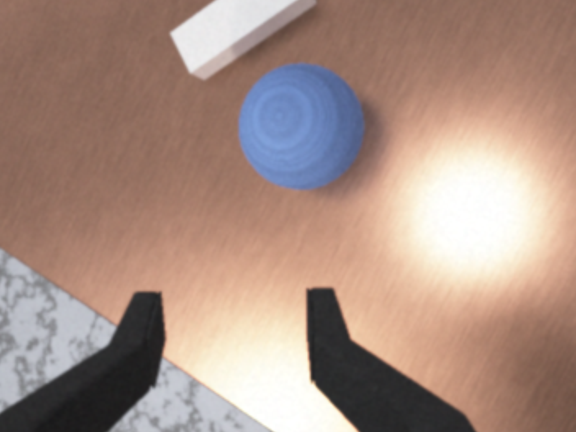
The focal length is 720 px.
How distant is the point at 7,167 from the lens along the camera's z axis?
488mm

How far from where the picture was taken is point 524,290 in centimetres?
37.0

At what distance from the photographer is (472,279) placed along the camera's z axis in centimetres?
38.0

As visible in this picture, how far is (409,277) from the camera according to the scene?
39.1cm

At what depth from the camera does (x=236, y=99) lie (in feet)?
1.417

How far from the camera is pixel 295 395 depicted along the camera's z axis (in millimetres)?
410

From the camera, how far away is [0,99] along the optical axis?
1.617ft

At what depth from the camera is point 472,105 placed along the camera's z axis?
1.260ft

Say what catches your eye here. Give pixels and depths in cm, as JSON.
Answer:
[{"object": "ball", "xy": [301, 126], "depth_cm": 34.8}, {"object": "block", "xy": [243, 17], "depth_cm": 41.3}]
